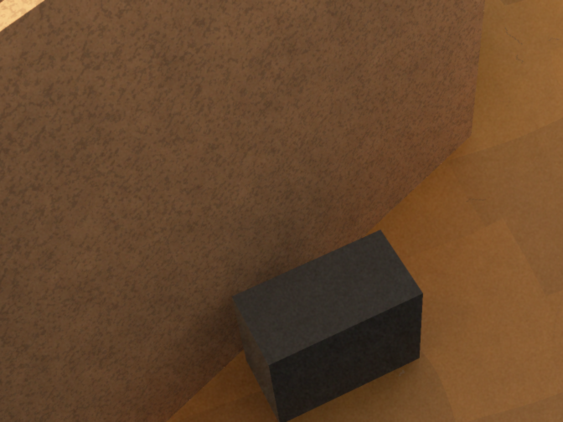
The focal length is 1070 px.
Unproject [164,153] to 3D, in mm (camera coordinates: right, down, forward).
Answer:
(-35, -17, 323)

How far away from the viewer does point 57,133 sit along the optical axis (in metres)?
0.28

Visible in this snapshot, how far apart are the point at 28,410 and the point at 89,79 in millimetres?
124

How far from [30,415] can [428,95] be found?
0.20m

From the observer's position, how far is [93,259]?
12.84 inches

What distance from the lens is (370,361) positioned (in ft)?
1.36

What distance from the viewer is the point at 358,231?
0.46 metres

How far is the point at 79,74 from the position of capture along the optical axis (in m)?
0.28

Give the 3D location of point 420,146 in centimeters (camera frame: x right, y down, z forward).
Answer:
(6.0, -2.8, 46.2)

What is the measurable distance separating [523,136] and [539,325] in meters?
0.10

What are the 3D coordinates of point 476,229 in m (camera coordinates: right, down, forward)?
(0.085, 0.008, 0.468)

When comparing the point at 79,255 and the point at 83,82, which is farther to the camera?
the point at 79,255

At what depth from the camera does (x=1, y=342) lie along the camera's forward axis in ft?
1.03

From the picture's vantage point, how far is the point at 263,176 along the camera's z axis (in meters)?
0.38

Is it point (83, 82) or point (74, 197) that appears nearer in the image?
point (83, 82)

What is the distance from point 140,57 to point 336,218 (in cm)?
16.7

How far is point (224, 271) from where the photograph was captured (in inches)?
15.47

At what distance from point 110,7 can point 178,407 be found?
0.671ft

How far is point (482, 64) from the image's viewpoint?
0.52m

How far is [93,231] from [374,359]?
14.4cm
